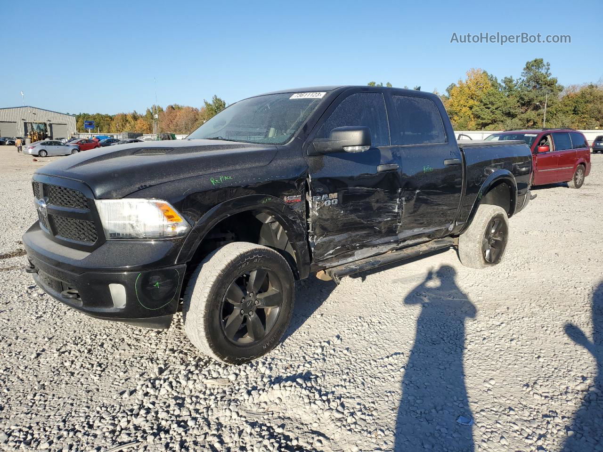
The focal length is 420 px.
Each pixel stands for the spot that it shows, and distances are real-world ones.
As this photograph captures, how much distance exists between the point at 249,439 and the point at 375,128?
2.67m

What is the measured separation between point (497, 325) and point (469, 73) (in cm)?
6970

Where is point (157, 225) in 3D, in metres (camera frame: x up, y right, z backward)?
(0.00, -0.83, -2.45)

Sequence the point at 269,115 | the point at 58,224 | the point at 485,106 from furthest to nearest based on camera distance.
the point at 485,106 → the point at 269,115 → the point at 58,224

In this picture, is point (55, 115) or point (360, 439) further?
point (55, 115)

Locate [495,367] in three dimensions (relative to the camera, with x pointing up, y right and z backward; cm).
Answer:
(-97, 133, -291)

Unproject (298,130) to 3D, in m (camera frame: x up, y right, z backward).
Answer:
(0.74, -0.02, -3.25)

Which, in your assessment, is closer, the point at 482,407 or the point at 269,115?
the point at 482,407

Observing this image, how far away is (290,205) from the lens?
9.93 feet

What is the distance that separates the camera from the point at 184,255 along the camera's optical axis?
254 cm

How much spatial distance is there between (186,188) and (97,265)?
666mm

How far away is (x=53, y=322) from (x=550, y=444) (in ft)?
11.8

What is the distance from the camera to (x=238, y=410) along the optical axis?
2436 mm

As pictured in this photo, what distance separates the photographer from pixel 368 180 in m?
3.47

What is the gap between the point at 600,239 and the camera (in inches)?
250

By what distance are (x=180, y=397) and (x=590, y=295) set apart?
3.92 m

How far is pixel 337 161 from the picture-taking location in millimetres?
3305

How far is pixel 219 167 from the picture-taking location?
2.75m

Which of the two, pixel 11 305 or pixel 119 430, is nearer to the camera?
pixel 119 430

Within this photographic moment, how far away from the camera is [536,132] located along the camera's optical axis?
11.6 meters

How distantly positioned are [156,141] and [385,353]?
2522 mm

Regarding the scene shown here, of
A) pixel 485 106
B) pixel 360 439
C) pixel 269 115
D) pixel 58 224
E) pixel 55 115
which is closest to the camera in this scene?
pixel 360 439

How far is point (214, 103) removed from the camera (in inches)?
1938
